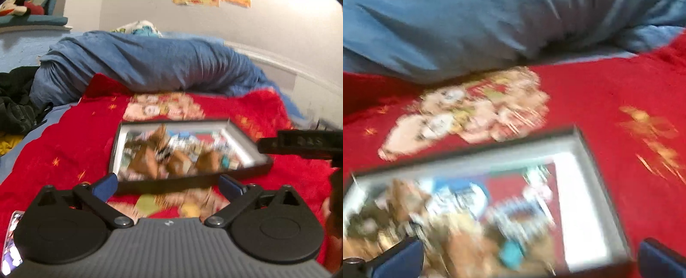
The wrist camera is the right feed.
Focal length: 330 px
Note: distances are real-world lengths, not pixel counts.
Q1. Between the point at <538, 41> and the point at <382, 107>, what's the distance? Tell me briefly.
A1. About 385mm.

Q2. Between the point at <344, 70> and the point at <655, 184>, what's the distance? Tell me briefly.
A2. About 653mm.

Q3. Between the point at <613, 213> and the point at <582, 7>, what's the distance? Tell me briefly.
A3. About 549mm.

